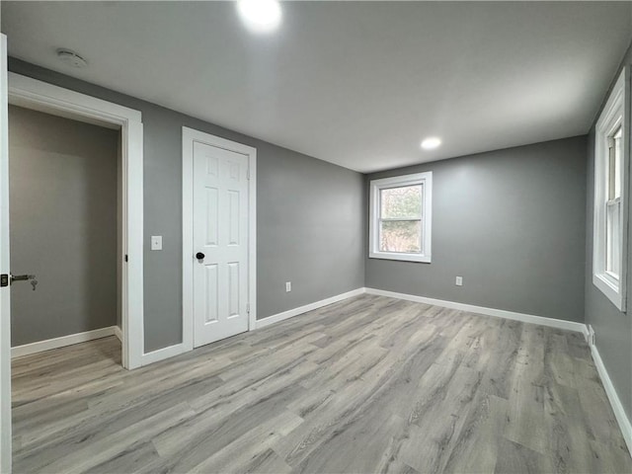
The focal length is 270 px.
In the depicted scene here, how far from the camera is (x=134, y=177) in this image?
2246mm

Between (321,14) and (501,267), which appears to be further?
(501,267)

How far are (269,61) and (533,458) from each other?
8.95 feet

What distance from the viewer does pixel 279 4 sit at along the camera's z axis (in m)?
1.32

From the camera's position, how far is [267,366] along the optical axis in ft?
7.54

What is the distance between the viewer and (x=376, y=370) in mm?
2238

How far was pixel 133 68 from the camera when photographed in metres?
1.86

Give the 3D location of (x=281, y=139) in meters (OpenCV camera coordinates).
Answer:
(-0.41, -1.18, 3.24)

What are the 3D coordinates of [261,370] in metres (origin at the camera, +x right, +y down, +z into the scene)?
(-0.46, 1.12, 2.23)

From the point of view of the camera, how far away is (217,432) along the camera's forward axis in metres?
1.55

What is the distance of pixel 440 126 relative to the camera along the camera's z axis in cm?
280

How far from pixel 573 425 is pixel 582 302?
217cm

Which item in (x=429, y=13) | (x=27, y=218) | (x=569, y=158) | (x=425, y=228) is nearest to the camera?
(x=429, y=13)

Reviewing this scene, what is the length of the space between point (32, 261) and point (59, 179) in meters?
0.85

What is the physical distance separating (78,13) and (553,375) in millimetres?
3957

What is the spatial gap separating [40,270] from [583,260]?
5.80 metres

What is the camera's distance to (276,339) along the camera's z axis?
9.48ft

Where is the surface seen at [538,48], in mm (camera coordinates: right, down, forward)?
(1349, -1139, 1622)

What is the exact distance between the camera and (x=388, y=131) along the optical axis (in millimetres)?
2943

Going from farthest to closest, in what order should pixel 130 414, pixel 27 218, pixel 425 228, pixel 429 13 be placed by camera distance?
pixel 425 228 → pixel 27 218 → pixel 130 414 → pixel 429 13

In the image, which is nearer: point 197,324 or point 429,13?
point 429,13

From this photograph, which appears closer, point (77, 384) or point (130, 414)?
point (130, 414)

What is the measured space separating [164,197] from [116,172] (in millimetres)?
1174
